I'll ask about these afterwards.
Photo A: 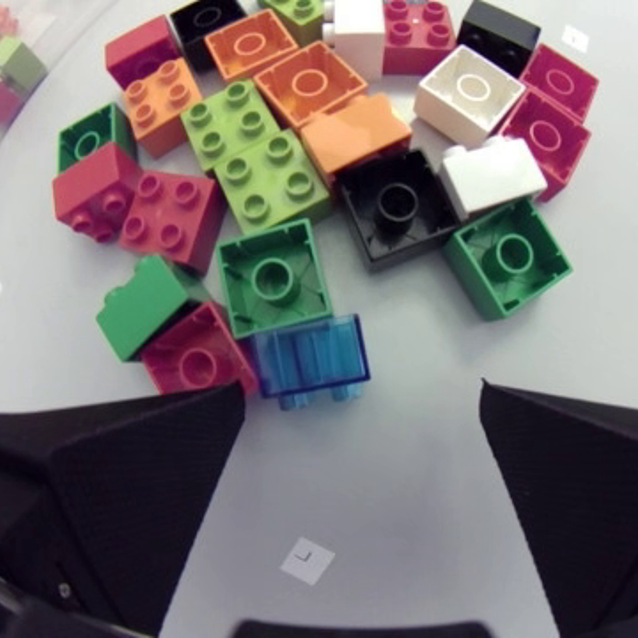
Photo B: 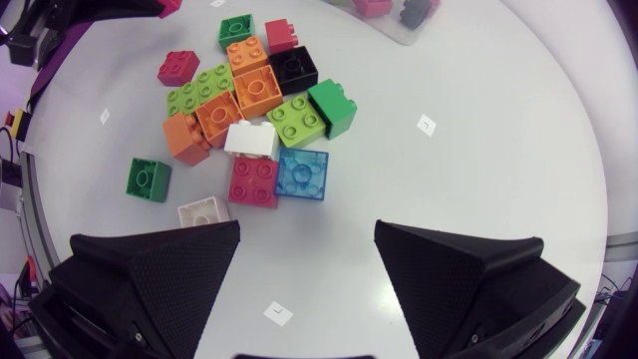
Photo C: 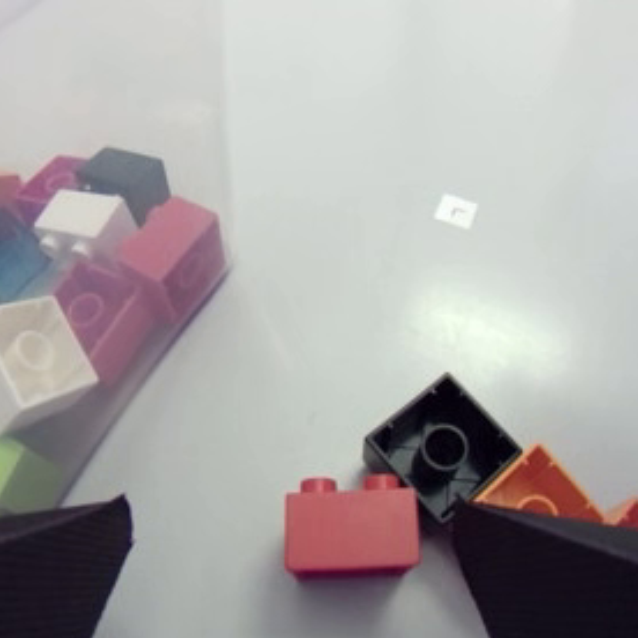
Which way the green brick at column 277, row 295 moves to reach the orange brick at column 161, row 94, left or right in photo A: left.
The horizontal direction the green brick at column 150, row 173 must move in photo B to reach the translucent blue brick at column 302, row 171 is right.
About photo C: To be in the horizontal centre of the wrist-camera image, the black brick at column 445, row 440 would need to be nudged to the left.
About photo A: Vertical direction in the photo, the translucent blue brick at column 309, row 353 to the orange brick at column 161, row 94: up.
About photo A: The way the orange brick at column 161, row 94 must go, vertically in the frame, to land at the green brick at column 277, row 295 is down.
